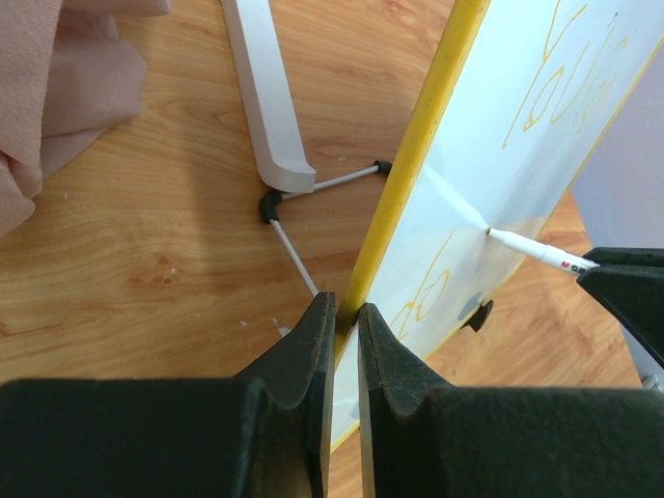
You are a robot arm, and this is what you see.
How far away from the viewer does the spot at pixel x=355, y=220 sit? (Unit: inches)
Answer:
14.1
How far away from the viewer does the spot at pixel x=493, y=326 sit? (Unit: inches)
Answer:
17.4
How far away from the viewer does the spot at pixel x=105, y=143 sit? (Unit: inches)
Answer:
9.7
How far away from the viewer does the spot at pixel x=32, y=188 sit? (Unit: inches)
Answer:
5.8
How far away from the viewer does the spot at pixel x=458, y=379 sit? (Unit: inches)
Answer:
14.9
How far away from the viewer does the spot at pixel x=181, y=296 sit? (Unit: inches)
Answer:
9.7
